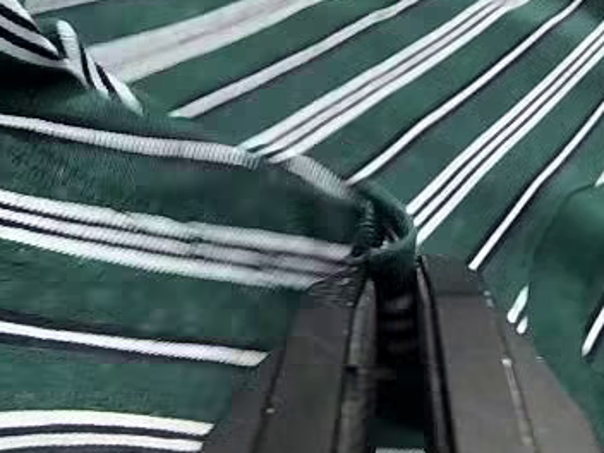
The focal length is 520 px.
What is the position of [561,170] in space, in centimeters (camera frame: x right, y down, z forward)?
(8.0, -1.7, 15.4)

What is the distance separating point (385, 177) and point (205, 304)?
6.1 centimetres

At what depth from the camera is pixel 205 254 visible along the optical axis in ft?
0.340

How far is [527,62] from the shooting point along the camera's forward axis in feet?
0.605

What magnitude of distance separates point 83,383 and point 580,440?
78mm

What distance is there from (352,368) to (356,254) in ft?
0.117

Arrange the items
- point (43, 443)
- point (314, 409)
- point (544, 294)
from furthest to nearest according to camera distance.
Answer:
point (544, 294)
point (43, 443)
point (314, 409)

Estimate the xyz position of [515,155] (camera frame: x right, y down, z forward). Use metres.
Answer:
(0.065, -0.022, 0.154)

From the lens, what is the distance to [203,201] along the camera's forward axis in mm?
107

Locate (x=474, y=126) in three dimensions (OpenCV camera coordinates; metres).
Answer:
(0.054, -0.031, 0.158)

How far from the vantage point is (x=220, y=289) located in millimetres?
101

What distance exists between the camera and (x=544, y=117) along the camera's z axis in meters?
0.168

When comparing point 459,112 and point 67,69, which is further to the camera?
point 459,112

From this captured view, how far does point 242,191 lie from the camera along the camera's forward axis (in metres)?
0.108

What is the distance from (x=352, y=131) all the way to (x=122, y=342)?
8.3cm

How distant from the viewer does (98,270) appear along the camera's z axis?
3.96 inches

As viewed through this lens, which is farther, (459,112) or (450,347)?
(459,112)

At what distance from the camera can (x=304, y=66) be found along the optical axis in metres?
0.158

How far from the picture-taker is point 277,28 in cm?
16.4

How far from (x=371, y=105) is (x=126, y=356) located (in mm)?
98

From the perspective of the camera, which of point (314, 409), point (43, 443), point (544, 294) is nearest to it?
point (314, 409)

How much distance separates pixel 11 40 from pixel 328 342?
9.1 centimetres

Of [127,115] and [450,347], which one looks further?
[127,115]
